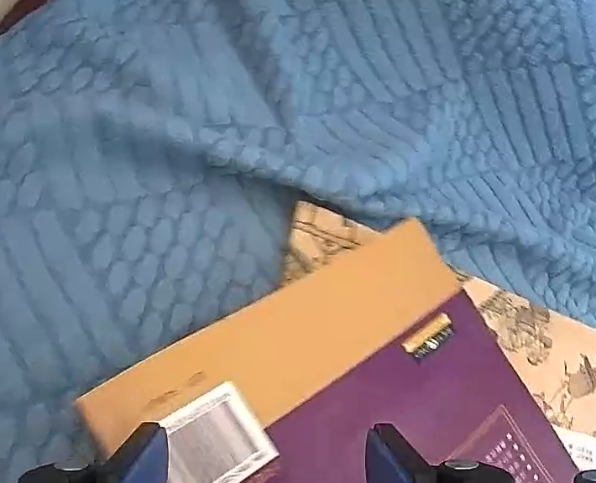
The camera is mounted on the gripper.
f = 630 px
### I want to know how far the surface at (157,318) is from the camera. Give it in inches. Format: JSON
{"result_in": 8.2}

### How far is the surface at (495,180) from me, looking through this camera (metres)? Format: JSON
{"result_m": 0.322}

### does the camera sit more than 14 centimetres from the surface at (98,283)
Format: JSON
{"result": true}

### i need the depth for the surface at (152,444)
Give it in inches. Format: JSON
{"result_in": 4.6}

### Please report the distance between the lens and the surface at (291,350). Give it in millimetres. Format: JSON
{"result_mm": 188}

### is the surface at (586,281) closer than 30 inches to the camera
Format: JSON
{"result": true}

